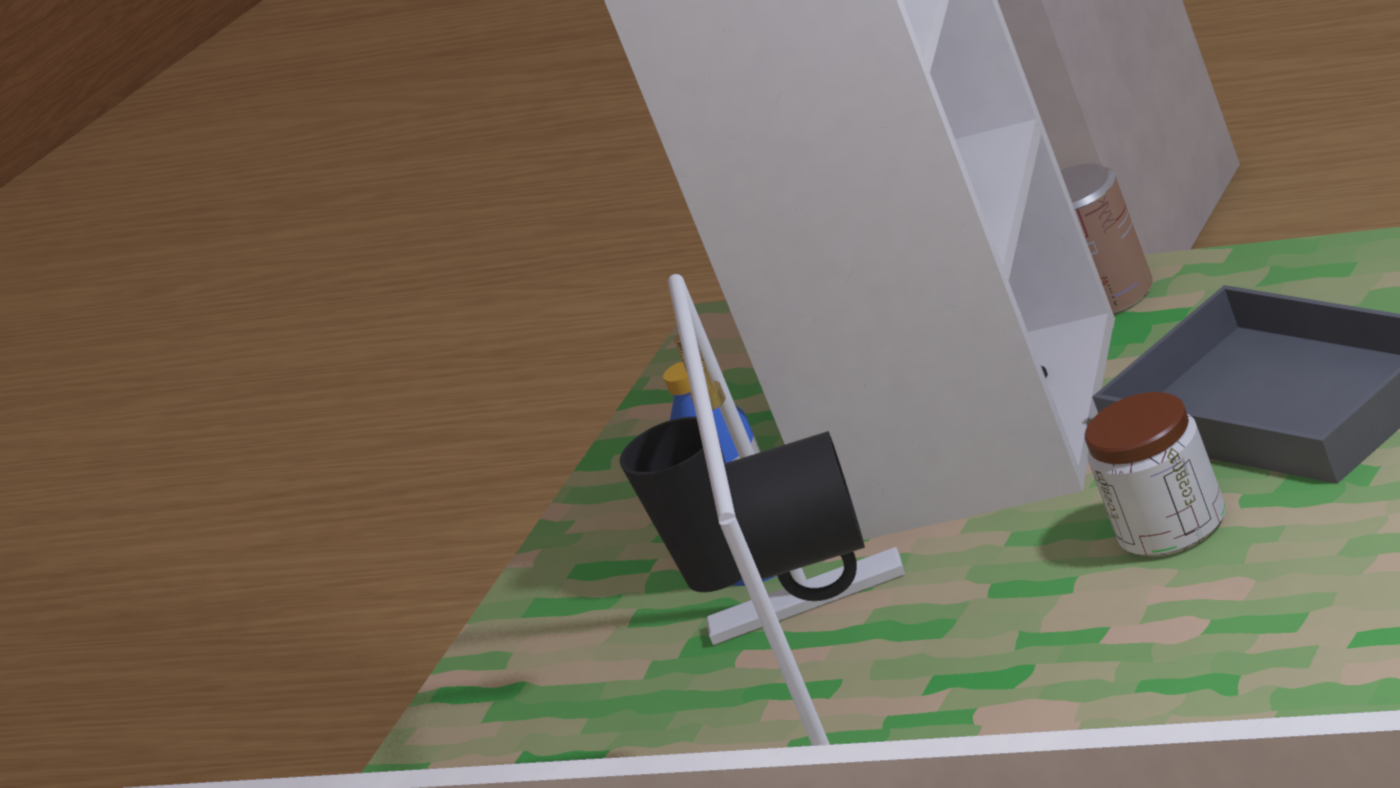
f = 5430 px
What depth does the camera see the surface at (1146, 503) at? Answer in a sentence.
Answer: It's about 4.10 m away.
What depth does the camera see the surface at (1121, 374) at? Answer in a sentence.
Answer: It's about 4.31 m away.
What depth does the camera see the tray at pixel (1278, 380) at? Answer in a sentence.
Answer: It's about 4.29 m away.
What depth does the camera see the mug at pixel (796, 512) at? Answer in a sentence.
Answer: It's about 3.84 m away.
